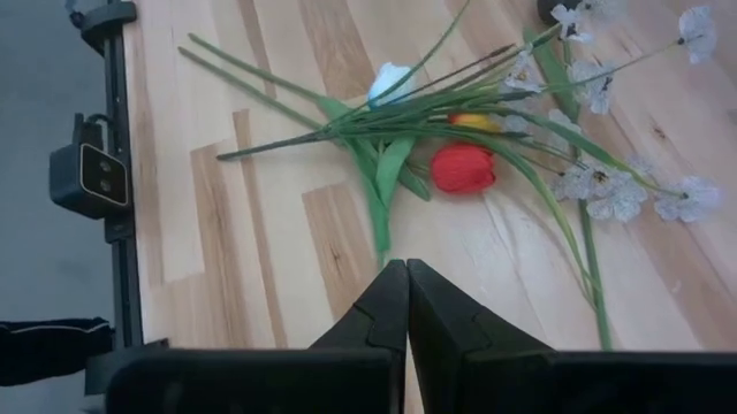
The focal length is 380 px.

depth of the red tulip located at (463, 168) 265 millimeters.
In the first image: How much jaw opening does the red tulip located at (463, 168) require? 44 millimeters.
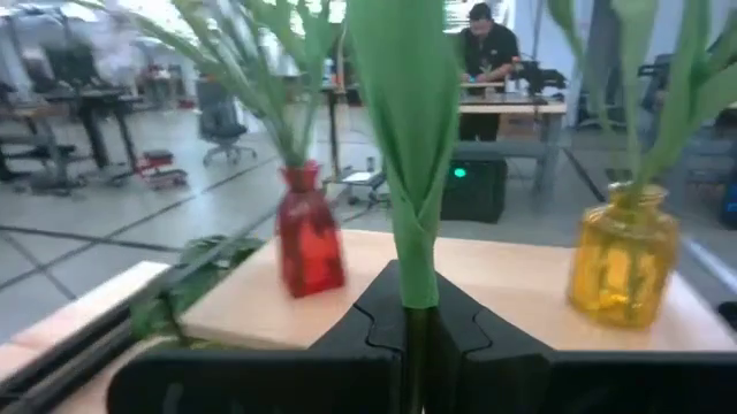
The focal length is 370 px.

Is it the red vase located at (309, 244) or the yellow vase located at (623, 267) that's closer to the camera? The yellow vase.
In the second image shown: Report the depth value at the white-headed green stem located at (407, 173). 78 millimeters.
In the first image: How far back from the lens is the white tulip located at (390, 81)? 288 millimeters.
